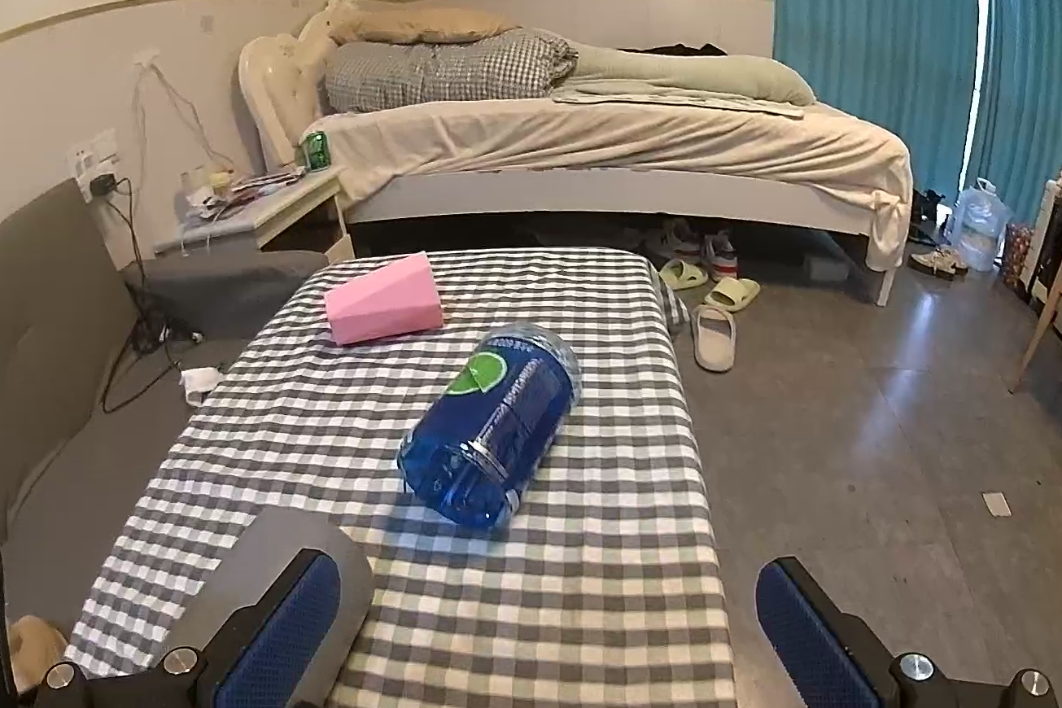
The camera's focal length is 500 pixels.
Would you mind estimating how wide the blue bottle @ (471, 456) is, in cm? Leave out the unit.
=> 6
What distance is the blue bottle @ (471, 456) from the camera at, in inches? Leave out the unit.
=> 9
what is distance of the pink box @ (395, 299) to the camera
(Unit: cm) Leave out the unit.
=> 39
